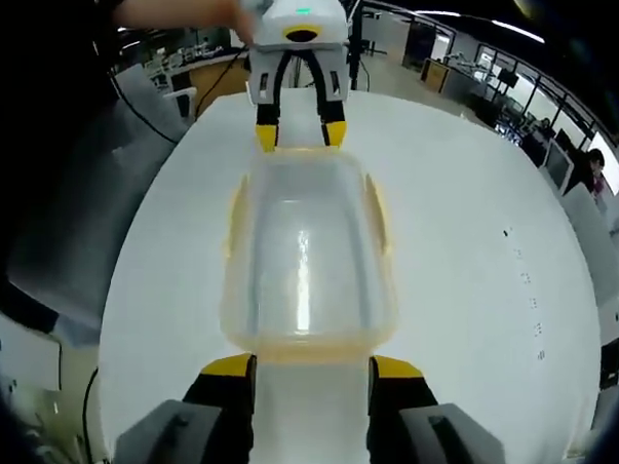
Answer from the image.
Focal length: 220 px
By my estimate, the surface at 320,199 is 26.3 cm from the camera.
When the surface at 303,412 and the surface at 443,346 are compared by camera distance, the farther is the surface at 443,346.
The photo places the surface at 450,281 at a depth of 20.5 cm.
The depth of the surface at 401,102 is 52.2 cm.
